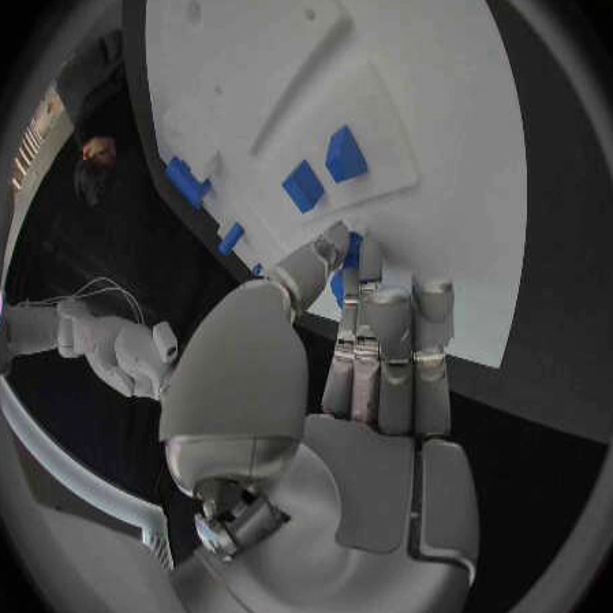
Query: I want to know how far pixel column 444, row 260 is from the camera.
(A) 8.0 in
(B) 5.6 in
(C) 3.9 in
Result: C
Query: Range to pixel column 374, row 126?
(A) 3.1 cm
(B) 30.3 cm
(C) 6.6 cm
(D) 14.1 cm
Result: C
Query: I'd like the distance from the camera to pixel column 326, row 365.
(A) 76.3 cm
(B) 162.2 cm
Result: A
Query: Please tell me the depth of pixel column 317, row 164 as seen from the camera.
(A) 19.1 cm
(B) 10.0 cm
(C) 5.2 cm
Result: B
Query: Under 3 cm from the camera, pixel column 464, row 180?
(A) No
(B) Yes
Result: A
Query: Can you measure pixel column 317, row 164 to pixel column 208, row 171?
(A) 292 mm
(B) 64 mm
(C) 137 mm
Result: C
